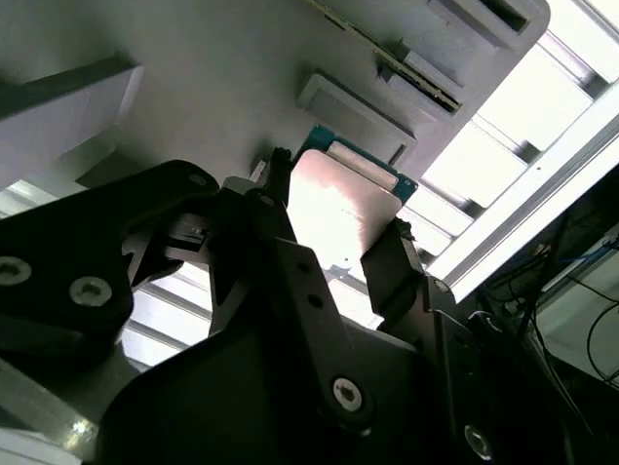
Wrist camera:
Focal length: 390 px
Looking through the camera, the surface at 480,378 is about 8.2cm away.
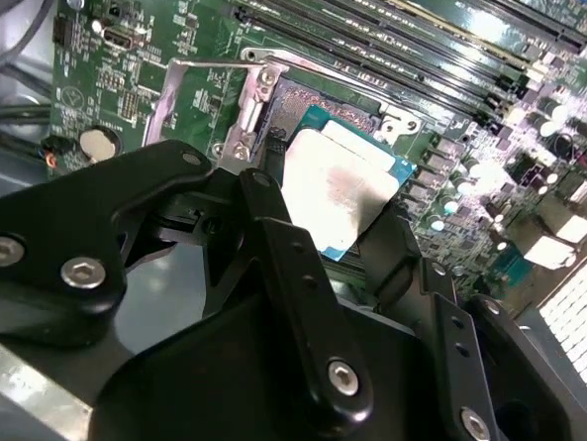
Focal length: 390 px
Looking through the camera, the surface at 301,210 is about 15.0cm away.
